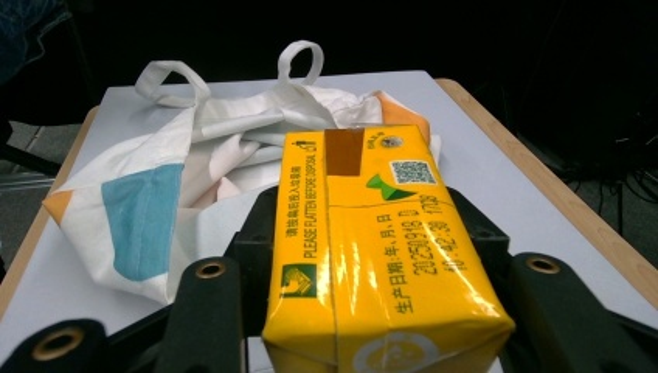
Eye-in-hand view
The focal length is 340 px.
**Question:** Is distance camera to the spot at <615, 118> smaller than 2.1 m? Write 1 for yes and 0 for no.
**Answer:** 1

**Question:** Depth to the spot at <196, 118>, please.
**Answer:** Roughly 35.0 cm from the viewpoint.

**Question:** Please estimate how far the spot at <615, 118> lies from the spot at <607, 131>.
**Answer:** About 5.6 cm.

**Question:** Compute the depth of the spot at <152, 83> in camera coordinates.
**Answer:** The camera is 41.3 cm from the spot at <152, 83>.

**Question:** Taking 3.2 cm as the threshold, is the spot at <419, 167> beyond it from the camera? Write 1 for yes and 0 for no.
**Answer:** 1

